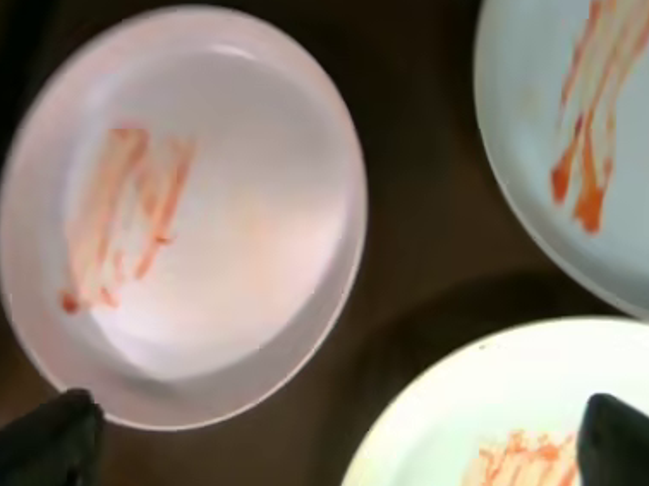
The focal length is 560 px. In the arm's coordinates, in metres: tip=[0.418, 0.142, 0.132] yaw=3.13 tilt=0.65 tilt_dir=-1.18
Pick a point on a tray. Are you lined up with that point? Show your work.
Tray: at (428, 304)
Where the gripper would land if lowered straight down: (434, 355)
Error right in the image ≈ -0.002 m
Error up in the image ≈ 0.020 m
Image right, in the arm's axes = (cos(yaw), sin(yaw)) = (cos(3.13), sin(3.13)) = (-1.000, 0.012)
Image up, in the arm's axes = (-sin(yaw), cos(yaw)) = (-0.012, -1.000)
Move = error right × image right + error up × image up = -0.002 × (-1.000, 0.012) + 0.020 × (-0.012, -1.000) = (0.002, -0.020) m
Target = tip + move = (0.418, 0.142) + (0.002, -0.020) = (0.420, 0.122) m
Length of the move = √(0.002² + (-0.020)²) = 0.02010 m
Lined up (within 0.02 m)? 0.02010 ≥ 0.02, so no
